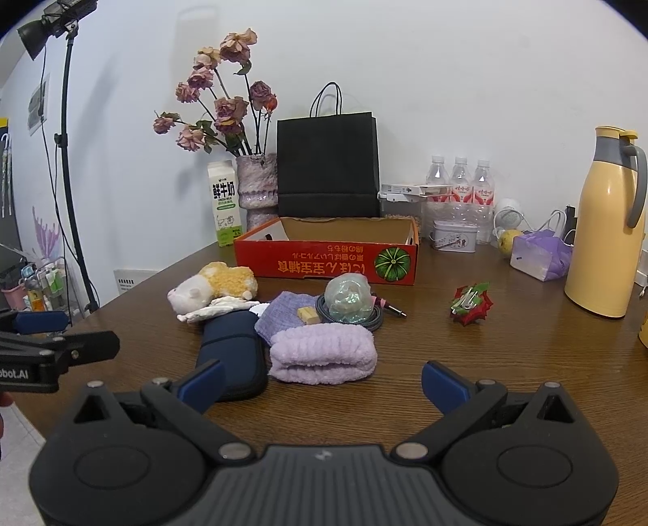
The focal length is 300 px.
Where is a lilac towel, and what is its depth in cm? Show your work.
Location: (322, 353)
Edges: (270, 354), (376, 354)
Size in the image = 376 - 270 = 106 px
Actual size: about 9.8 cm
Depth = focal length * actual size / size in the image = 300 * 9.8 / 106 = 27.7 cm
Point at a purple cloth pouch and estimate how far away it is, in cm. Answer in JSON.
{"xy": [541, 254], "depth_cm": 47.2}
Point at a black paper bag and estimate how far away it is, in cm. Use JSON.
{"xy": [327, 158], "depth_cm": 67.8}
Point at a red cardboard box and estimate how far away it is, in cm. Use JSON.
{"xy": [286, 247], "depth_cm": 50.6}
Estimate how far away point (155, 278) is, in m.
0.589
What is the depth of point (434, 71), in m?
0.600
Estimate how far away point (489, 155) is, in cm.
65.3
